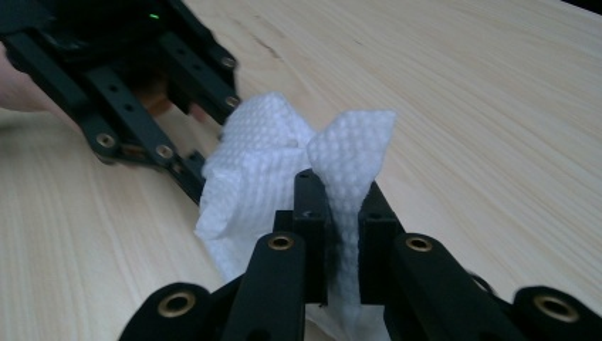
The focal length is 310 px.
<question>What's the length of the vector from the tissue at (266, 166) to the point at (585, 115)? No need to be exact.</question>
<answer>Estimated: 0.28m.</answer>
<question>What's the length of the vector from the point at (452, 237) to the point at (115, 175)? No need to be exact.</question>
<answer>Estimated: 0.22m.</answer>
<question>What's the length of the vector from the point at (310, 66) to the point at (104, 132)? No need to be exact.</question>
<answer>Estimated: 0.20m.</answer>
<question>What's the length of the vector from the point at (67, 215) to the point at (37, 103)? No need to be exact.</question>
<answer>Estimated: 0.07m.</answer>
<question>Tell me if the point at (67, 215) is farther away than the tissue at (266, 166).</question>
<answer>Yep</answer>
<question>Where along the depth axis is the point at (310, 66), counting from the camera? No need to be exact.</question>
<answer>0.29m or so.</answer>
